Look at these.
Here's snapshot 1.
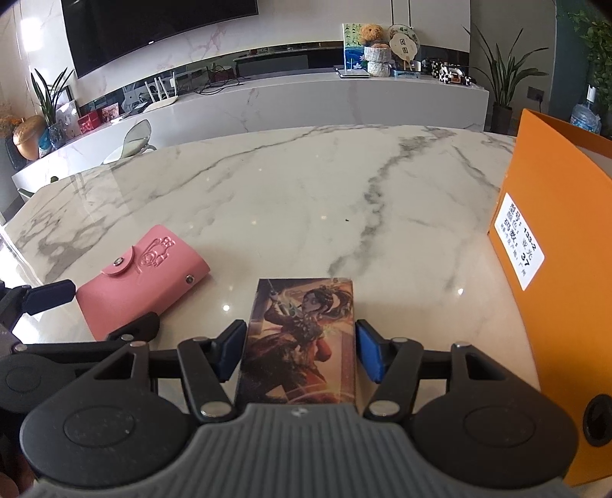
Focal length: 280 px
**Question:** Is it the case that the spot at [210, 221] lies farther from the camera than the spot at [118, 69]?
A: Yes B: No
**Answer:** B: No

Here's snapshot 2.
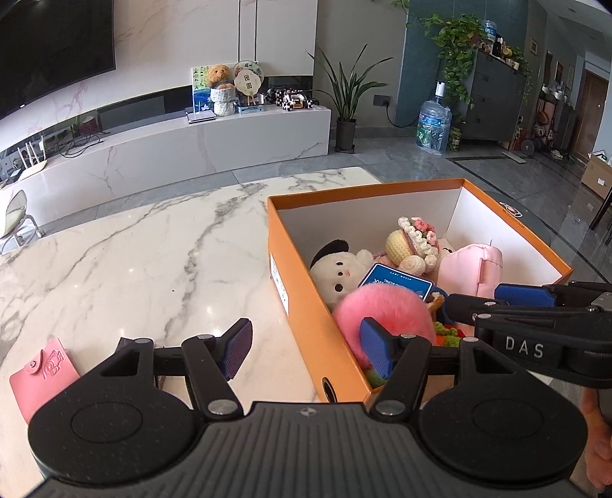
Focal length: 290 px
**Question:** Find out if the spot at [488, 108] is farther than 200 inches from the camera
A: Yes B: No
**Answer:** B: No

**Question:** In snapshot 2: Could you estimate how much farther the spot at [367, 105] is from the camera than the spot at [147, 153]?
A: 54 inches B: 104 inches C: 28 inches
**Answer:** C: 28 inches

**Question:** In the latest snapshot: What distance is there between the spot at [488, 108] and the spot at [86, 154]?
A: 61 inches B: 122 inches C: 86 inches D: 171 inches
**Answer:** B: 122 inches

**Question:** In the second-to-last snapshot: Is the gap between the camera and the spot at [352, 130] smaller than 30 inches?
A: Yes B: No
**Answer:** A: Yes

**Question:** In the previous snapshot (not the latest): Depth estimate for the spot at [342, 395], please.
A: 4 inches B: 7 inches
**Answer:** A: 4 inches

